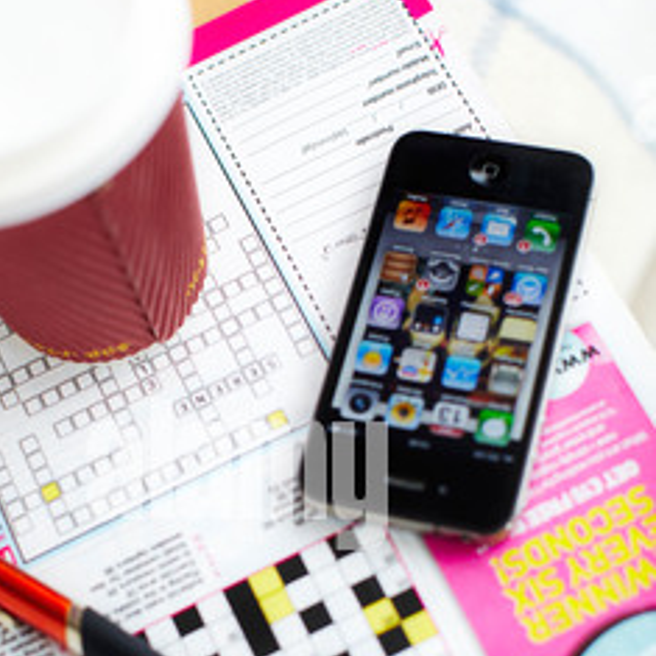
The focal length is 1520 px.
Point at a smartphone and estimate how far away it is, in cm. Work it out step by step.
Location: (450, 336)
Edge pixels: (394, 523), (506, 143)
Apparent size = sqrt((506 - 394)^2 + (523 - 143)^2) = 396 px
Physical size: about 10.4 cm
Depth = focal length * physical size / apparent size = 1520 * 10.4 / 396 = 39.9 cm
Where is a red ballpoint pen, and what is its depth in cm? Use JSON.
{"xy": [54, 615], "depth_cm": 39.6}
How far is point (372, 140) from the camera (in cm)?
43.4
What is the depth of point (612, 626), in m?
0.39
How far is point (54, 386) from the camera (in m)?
0.43
